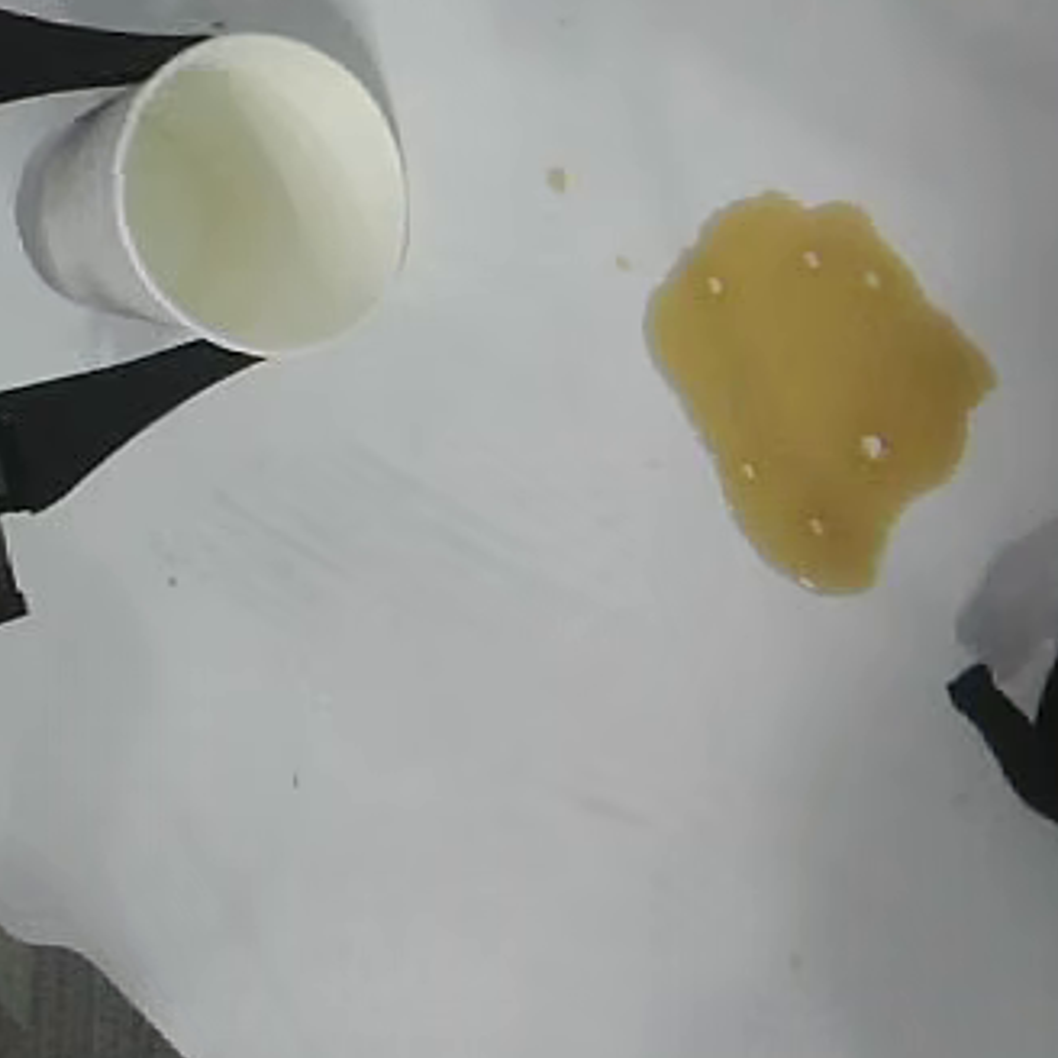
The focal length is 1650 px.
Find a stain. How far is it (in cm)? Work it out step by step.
Position in the image: (817, 372)
Edges: (697, 243), (911, 502)
Size in the image = √((911 − 697)² + (502 − 243)²) = 336 px
Physical size ≈ 6.3 cm
Depth = focal length × physical size ÷ size in the image = 1650 × 6.3 ÷ 336 = 30.9 cm
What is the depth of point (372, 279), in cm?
36.4
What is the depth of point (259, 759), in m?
0.440
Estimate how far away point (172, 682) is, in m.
0.467
